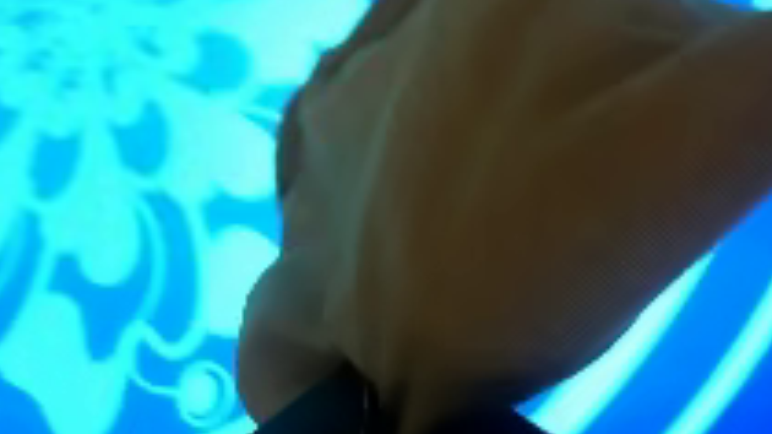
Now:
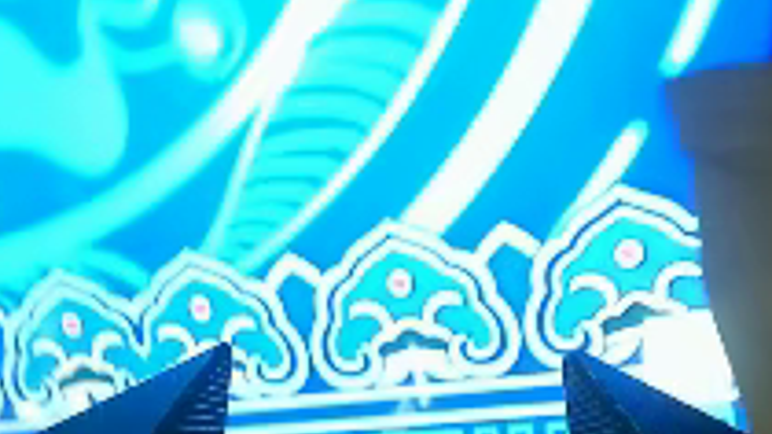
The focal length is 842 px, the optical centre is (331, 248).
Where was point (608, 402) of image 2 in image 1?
on the gripper
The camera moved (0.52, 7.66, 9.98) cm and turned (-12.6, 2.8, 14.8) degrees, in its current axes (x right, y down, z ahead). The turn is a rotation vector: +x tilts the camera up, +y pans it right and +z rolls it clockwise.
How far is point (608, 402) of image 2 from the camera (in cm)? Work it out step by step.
Match in image 1: it moves with the camera, so can't triangulate
Estimated depth ≈ 14.5 cm
